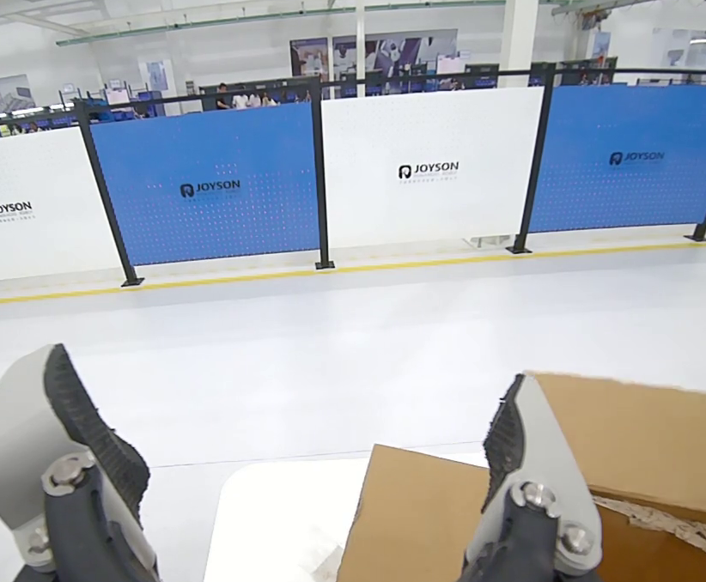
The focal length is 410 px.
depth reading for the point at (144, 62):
7.8m
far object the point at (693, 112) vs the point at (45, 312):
the point at (693, 112)
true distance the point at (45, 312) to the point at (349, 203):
2.1m
